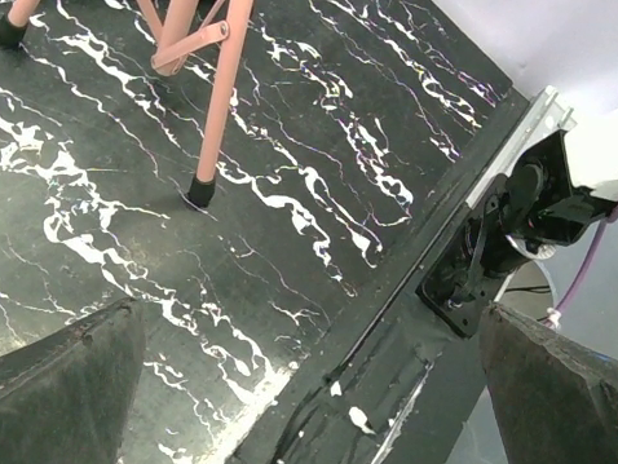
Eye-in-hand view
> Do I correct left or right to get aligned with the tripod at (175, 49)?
Left!
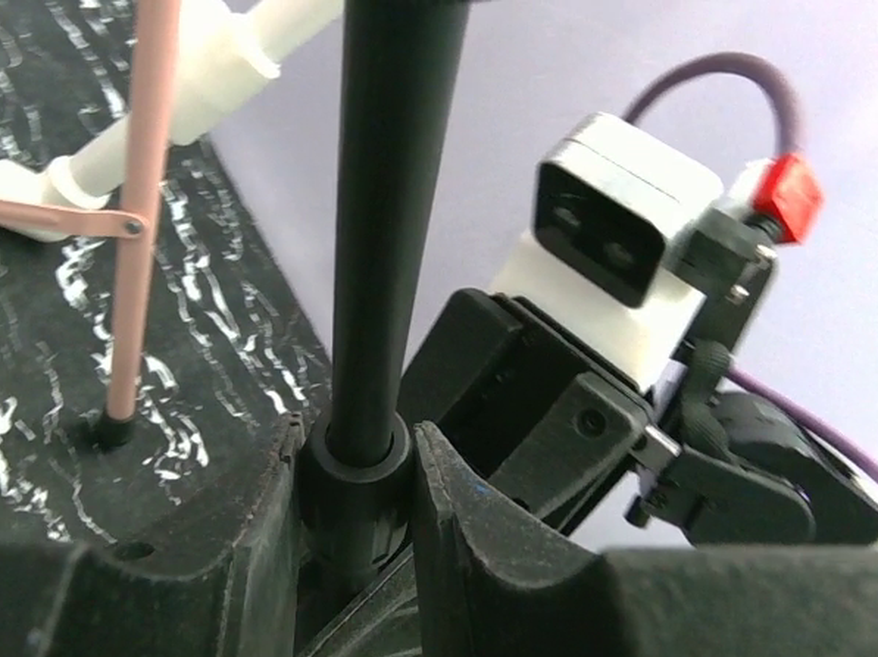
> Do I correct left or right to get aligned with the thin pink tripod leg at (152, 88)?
Left!
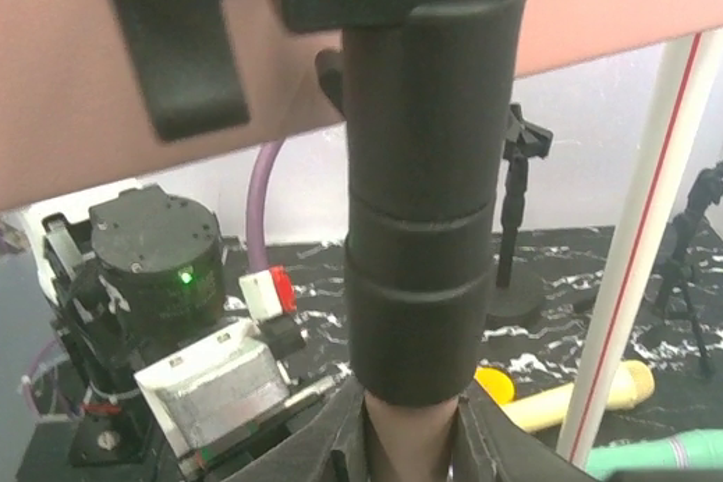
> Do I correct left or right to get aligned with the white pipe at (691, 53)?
Right!
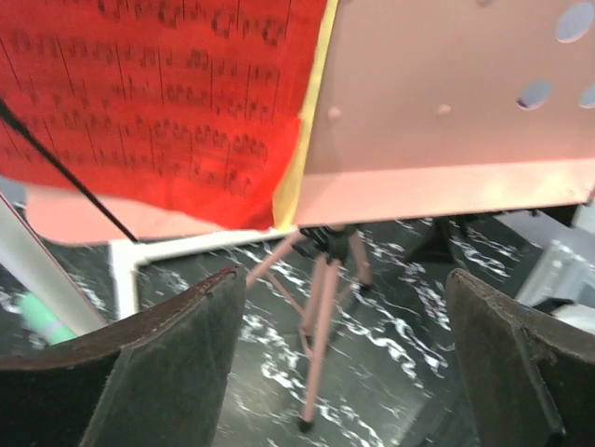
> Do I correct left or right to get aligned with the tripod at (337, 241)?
Left!
